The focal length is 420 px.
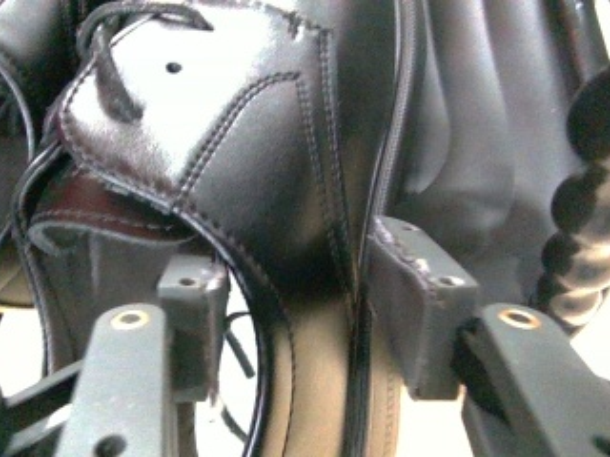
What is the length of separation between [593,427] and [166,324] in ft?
0.20

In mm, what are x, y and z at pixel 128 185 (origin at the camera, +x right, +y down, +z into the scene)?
(-37, -9, 84)

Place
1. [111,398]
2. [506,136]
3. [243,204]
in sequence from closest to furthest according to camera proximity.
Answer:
[111,398]
[243,204]
[506,136]

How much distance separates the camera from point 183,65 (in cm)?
9.8

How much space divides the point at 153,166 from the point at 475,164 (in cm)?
12.0

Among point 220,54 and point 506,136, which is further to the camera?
point 506,136

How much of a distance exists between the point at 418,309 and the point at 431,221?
8.7cm

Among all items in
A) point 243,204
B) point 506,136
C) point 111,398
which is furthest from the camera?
point 506,136

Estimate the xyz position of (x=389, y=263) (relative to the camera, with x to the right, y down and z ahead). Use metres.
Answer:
(0.017, 0.007, 0.088)

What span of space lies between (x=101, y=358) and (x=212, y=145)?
0.162 feet

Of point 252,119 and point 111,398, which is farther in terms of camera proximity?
point 252,119

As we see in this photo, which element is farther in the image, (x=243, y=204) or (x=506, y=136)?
(x=506, y=136)

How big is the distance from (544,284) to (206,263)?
96 millimetres

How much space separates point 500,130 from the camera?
15.8 cm

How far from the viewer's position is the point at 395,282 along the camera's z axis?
8.5cm

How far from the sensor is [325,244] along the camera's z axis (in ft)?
0.33

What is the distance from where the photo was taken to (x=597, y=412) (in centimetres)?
5.4

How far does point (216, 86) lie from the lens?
0.10 metres

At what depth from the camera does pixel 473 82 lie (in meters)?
0.16

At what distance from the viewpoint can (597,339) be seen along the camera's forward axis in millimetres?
225

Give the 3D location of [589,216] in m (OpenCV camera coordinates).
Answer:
(0.055, -0.002, 0.086)

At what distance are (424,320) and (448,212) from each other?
9.0cm

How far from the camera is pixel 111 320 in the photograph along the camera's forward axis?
69 mm
